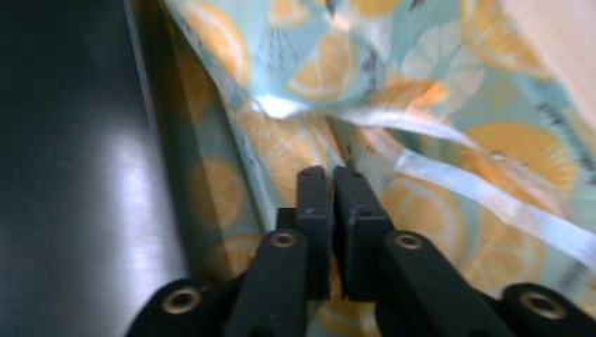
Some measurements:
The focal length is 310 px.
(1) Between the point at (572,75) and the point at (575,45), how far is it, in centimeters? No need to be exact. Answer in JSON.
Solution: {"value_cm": 2}
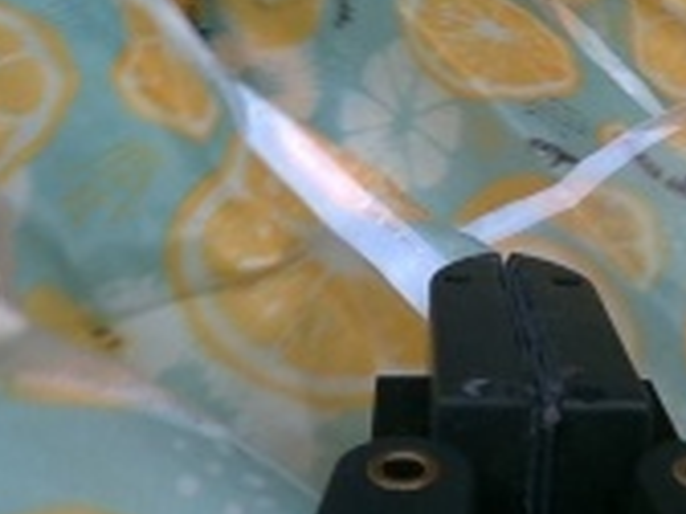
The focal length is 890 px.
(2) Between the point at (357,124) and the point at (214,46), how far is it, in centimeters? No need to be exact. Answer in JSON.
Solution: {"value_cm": 6}
